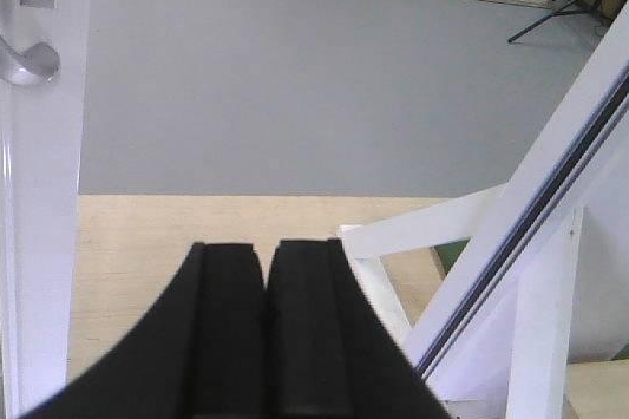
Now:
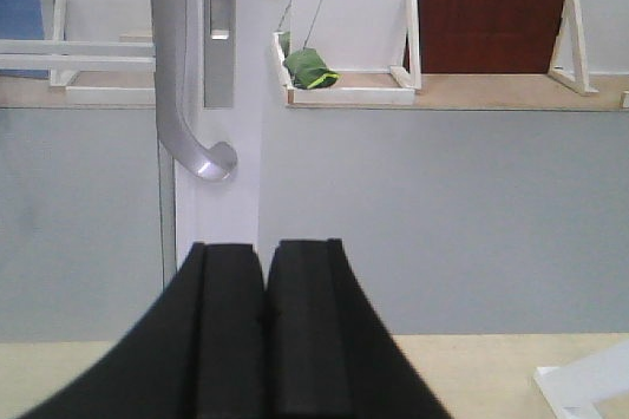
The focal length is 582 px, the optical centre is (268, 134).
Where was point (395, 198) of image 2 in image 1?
[242, 65]
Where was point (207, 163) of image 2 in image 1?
[22, 70]
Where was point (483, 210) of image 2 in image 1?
[320, 83]
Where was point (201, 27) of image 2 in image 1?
out of view
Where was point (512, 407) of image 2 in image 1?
hidden
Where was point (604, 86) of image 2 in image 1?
out of view
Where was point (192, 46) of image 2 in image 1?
out of view
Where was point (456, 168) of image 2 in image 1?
[303, 39]
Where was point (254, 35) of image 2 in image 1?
out of view
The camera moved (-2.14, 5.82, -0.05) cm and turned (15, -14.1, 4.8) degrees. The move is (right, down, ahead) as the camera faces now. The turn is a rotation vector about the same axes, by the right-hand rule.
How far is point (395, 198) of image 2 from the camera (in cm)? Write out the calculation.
Same point in image 1: (242, 65)
Lens distortion: small
Without the rotation = (242, 65) rotated by (-15, 14.1, -4.8) degrees = (388, 215)
Disparity in y = 215 − 198 = 17 px
Pixels from centre = 215 − 134 = 81 px
Depth = (focal length × move down − pixels from centre × move ahead) ÷ disparity = (582 × 5.82 − 81 × (-0.05)) ÷ 17 = (3387.24 − (-4.05)) ÷ 17 = 3391.29 ÷ 17 = 199.5 cm
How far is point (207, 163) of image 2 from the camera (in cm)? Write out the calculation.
Same point in image 1: (22, 70)
Lens distortion: small
Without the rotation = (22, 70) rotated by (-15, 14.1, -4.8) degrees = (179, 237)
Disparity in y = 237 − 163 = 74 px
Pixels from centre = 237 − 134 = 103 px
Depth = (focal length × move down − pixels from centre × move ahead) ÷ disparity = (582 × 5.82 − 103 × (-0.05)) ÷ 74 = (3387.24 − (-5.15)) ÷ 74 = 3392.39 ÷ 74 = 45.8 cm
